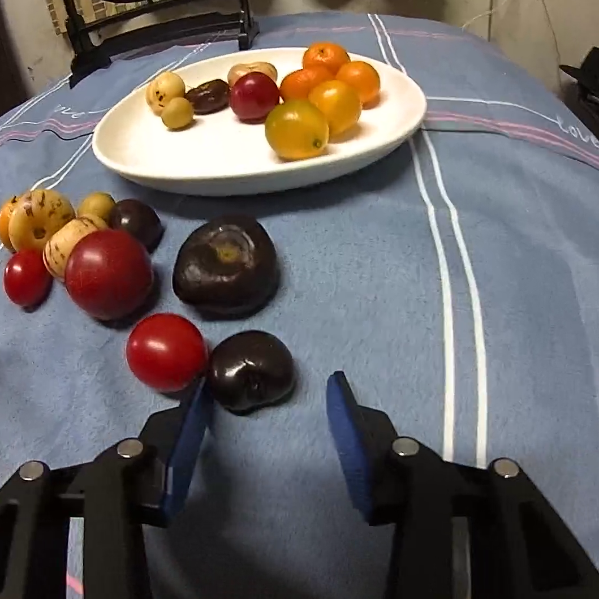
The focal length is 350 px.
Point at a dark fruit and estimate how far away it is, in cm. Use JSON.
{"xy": [224, 270], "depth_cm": 14.1}
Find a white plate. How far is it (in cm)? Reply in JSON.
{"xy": [222, 155], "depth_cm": 22.4}
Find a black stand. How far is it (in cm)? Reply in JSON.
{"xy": [237, 25], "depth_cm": 46.8}
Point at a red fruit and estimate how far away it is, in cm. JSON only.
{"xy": [108, 278], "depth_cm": 13.4}
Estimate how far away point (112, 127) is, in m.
0.24
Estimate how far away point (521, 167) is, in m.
0.18
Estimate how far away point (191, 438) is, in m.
0.09
